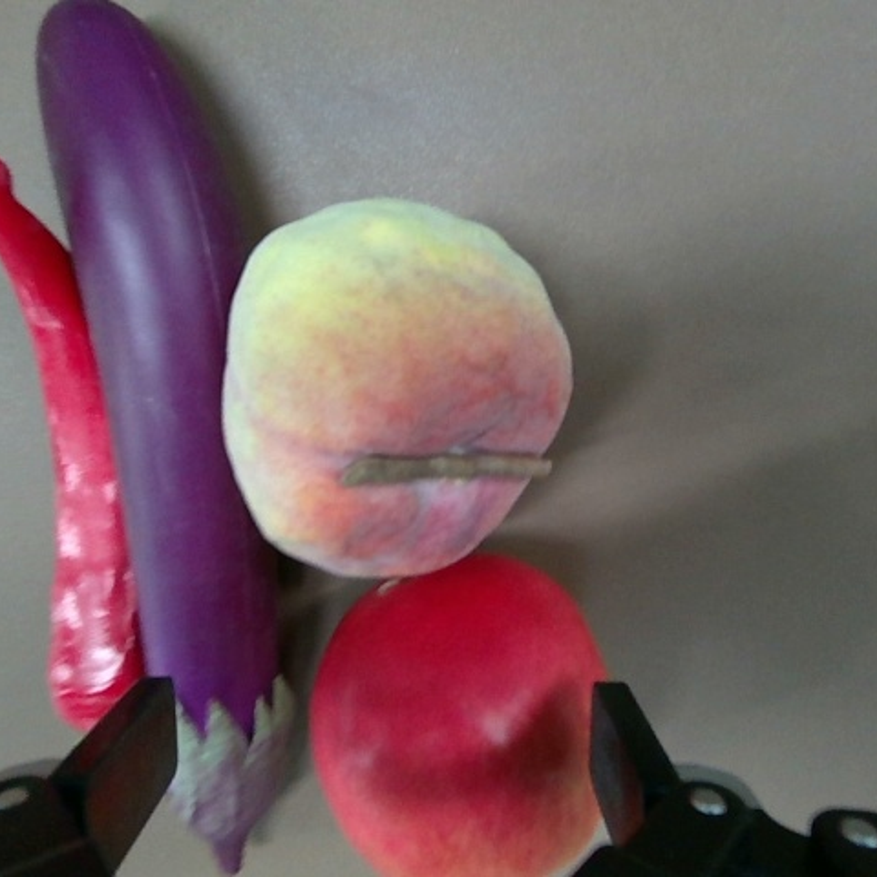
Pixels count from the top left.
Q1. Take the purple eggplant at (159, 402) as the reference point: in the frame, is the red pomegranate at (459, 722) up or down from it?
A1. Down.

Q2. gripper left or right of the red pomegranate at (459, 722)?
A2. Left.

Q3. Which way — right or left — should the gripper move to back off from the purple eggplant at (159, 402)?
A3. Right.

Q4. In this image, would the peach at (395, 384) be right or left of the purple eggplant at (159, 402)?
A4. Right.

